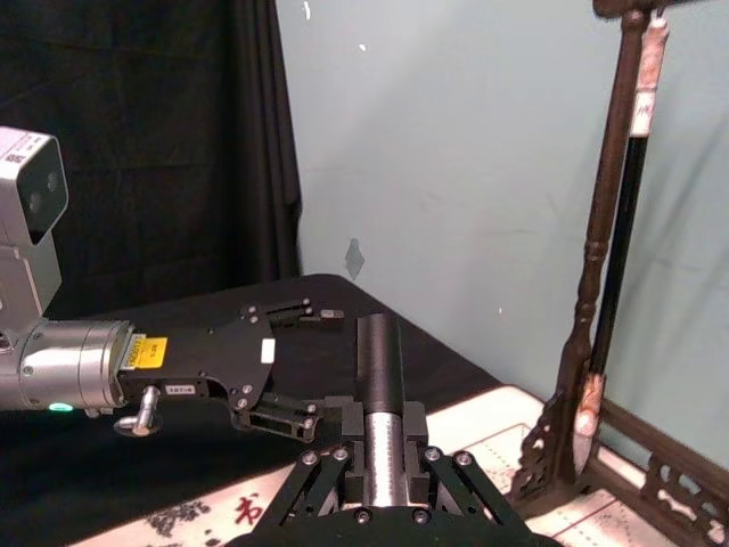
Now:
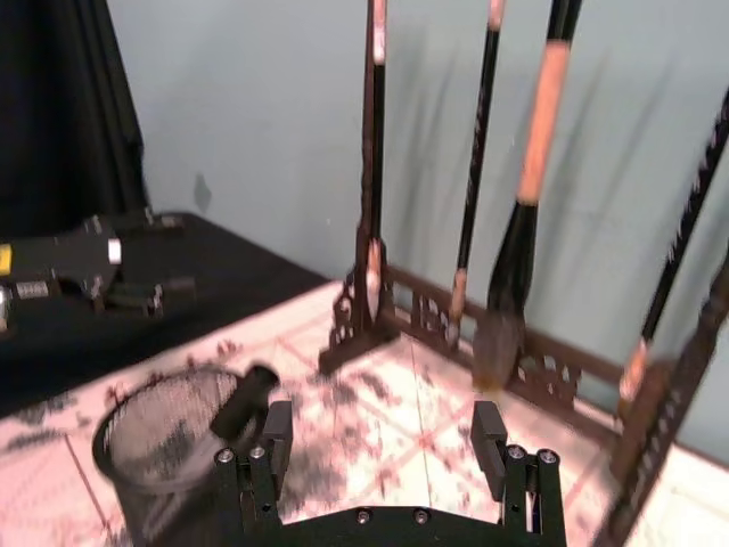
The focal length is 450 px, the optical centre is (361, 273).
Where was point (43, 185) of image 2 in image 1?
[212, 241]
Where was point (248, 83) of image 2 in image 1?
[418, 151]
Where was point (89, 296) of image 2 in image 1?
[235, 406]
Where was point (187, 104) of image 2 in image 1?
[349, 169]
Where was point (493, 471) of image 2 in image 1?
on the gripper
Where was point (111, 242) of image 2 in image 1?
[265, 341]
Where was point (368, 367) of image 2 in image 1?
[559, 532]
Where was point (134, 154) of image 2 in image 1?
[293, 214]
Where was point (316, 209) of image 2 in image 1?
[485, 294]
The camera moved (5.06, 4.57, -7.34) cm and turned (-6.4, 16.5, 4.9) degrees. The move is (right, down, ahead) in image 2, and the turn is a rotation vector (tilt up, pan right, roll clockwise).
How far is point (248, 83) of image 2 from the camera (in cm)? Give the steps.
Same point in image 1: (418, 151)
Lens distortion: small
Without the rotation = (418, 151) rotated by (6.4, -16.5, -4.9) degrees = (274, 95)
Parallax in x = 274 − 248 = 26 px
Pixels from centre = 274 − 361 = -87 px
Depth = (focal length × move right − pixels from centre × move ahead) ÷ parallax = (450 × 5.06 − (-87) × (-7.34)) ÷ 26 = (2277 − 638.58) ÷ 26 = 1638.42 ÷ 26 = 63.0 cm
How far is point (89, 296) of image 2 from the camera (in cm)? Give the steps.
Same point in image 1: (235, 406)
Lens distortion: small
Without the rotation = (235, 406) rotated by (6.4, -16.5, -4.9) degrees = (97, 383)
Parallax in y = 383 − 296 = 87 px
Pixels from centre = 383 − 273 = 110 px
Depth = (focal length × move down − pixels from centre × move ahead) ÷ parallax = (450 × 4.57 − 110 × (-7.34)) ÷ 87 = (2056.5 − (-807.4)) ÷ 87 = 2863.9 ÷ 87 = 32.9 cm
